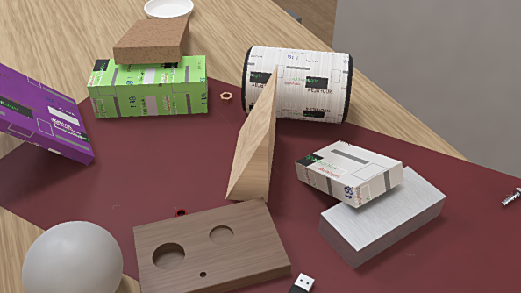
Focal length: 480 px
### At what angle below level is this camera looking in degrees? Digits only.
42

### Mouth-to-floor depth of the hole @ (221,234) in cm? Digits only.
0.4

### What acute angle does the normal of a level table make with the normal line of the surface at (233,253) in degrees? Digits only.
0

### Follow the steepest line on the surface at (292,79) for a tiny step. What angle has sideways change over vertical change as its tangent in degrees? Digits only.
42

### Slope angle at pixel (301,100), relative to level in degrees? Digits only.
81

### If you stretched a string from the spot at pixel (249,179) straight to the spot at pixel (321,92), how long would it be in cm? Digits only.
12.1

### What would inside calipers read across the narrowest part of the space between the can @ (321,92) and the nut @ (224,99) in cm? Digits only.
1.8

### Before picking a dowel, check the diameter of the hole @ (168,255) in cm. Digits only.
2.5

